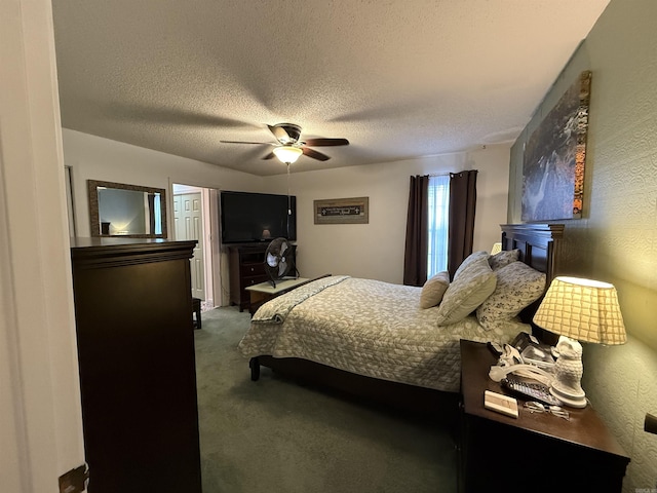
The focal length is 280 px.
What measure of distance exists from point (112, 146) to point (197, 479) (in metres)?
3.46

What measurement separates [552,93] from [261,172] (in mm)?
4064

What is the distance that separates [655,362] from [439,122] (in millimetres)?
2322

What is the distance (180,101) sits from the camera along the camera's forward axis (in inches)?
84.1

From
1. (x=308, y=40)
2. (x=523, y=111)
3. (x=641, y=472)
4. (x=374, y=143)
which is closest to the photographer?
(x=641, y=472)

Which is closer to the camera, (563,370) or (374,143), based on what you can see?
(563,370)

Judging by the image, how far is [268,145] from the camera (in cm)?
330

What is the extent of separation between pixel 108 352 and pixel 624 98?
206cm

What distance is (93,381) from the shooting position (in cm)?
80

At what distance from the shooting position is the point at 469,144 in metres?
3.33

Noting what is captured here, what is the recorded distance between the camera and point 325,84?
192 centimetres

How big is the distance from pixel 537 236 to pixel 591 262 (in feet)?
1.26

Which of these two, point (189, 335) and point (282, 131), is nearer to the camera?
point (189, 335)

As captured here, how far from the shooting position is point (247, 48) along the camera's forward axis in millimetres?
1537

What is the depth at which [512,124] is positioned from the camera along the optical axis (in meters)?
2.68

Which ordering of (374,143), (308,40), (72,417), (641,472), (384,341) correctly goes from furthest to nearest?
(374,143)
(384,341)
(308,40)
(641,472)
(72,417)

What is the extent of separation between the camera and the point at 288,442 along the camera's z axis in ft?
5.83

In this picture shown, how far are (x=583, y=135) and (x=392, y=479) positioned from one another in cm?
206

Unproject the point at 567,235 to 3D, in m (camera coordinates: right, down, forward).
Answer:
(1.41, -0.06, 1.64)

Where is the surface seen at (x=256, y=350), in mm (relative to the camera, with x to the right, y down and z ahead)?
(-604, 870, 2322)

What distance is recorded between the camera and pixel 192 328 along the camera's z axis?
3.58ft

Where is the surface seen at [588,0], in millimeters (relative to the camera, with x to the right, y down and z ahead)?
(1134, -1071, 1212)

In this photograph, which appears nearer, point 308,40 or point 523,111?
point 308,40
